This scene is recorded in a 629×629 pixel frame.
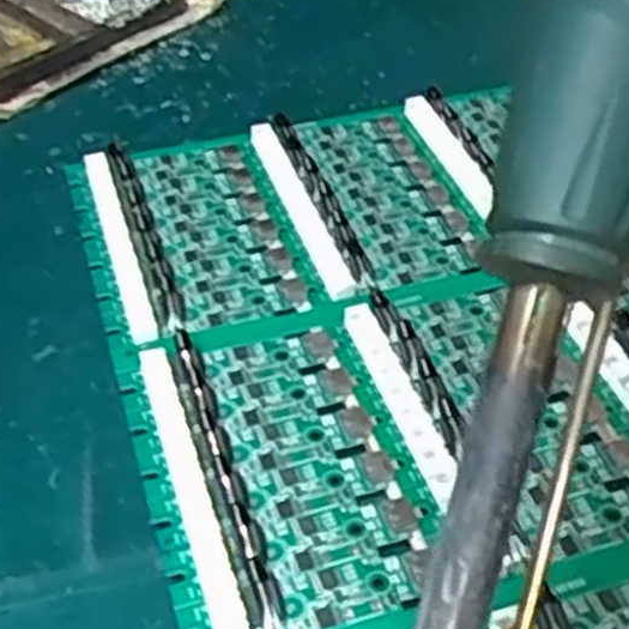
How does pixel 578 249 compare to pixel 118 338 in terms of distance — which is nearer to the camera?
pixel 578 249

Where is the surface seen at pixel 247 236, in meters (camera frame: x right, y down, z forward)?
(-0.023, -0.026, 0.325)

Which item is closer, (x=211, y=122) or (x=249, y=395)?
(x=249, y=395)

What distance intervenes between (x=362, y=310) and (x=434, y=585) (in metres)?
0.127

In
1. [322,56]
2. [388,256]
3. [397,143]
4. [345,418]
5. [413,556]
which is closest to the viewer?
[413,556]

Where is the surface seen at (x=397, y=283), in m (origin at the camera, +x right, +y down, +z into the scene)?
(0.027, -0.010, 0.310)

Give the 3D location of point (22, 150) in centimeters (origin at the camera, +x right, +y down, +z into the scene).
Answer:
(-11.3, -6.3, 36.9)

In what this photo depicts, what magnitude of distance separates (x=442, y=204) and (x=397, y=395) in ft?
0.309

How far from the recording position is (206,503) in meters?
0.242

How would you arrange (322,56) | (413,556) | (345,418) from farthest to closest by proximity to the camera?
1. (322,56)
2. (345,418)
3. (413,556)

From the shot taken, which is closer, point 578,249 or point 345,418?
point 578,249

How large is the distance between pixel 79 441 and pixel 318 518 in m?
0.072

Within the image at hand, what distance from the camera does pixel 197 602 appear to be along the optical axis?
0.736 feet

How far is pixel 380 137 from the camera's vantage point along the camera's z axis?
1.211ft

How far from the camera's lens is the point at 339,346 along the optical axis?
11.29 inches

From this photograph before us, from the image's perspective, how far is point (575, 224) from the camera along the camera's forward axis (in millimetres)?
172

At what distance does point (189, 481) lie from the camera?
24.7cm

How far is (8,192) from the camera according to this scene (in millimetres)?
350

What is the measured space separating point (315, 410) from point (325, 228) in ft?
0.261

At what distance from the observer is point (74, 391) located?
279 millimetres

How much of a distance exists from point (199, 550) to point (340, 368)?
2.85 inches

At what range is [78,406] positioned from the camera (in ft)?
0.901

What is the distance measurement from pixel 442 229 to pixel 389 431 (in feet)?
0.305
